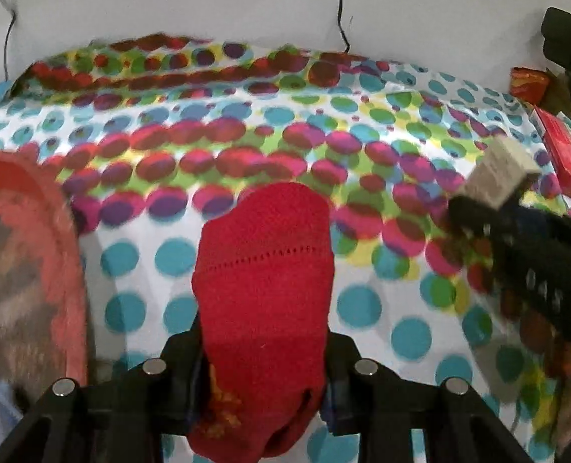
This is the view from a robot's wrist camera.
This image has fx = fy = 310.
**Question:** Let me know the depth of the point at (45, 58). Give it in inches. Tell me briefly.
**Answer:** The range from the camera to the point at (45, 58) is 8.8 inches.

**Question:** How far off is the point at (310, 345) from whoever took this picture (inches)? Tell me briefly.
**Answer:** The point at (310, 345) is at a depth of 2.9 inches.

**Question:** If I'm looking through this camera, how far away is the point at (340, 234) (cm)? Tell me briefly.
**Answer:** The camera sees the point at (340, 234) at a depth of 17.7 centimetres.

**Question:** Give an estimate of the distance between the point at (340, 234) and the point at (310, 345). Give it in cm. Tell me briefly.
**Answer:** The real-world distance between the point at (340, 234) and the point at (310, 345) is approximately 10.9 centimetres.

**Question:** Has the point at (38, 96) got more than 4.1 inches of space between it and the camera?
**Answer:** Yes.

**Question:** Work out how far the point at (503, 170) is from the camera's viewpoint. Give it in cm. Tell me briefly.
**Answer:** The distance between the lens and the point at (503, 170) is 13.6 centimetres.

